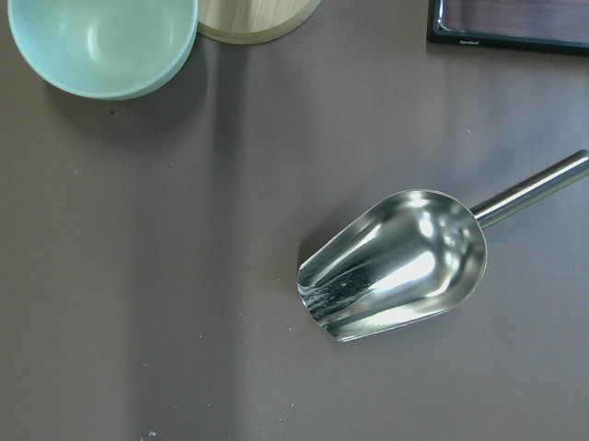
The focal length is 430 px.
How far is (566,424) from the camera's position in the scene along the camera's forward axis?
0.359m

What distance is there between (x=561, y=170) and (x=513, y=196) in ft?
0.123

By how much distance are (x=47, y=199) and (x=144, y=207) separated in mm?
80

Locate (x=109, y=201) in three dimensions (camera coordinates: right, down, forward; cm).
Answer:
(-15.5, -1.5, 35.5)

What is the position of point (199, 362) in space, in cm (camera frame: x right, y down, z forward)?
(-8.0, 12.0, 35.5)

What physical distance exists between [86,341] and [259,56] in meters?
0.279

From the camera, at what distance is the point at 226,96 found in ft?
1.172

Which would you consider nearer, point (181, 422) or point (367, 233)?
point (367, 233)

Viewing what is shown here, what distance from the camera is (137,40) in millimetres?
346

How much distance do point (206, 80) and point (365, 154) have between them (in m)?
0.148

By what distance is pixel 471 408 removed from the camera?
35.8cm

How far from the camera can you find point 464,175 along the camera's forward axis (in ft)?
1.180

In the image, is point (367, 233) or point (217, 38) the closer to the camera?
point (367, 233)

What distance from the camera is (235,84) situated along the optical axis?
0.357 m

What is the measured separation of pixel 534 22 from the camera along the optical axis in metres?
0.354

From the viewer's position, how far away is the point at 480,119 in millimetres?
360

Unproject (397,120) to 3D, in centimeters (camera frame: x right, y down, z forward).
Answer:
(8.6, -8.3, 35.9)

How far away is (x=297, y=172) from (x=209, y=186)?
0.246ft

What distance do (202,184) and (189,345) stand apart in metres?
0.136

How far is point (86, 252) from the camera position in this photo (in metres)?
0.354
